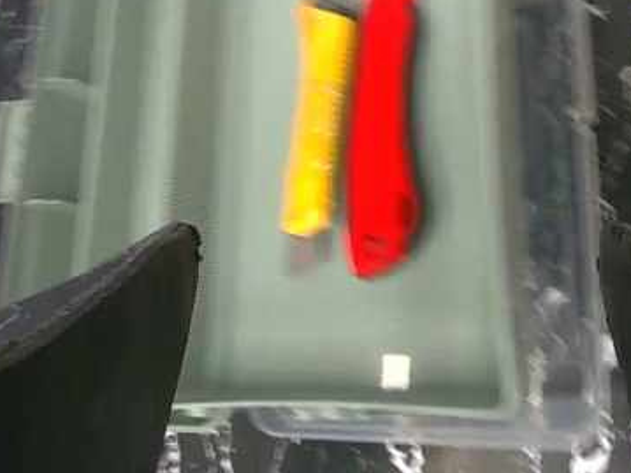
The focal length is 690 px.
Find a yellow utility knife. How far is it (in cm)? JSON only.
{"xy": [326, 16], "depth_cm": 35.0}
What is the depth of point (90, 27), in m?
0.62
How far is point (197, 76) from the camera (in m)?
0.36
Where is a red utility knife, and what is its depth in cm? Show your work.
Location: (385, 211)
Edge pixels: (350, 118), (408, 118)
Size in pixels = 408 − 350 = 58 px
Physical size ≈ 2.7 cm
Distance from the camera = focal length × physical size / size in pixels = 690 × 2.7 / 58 = 32.1 cm
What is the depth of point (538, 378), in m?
0.46
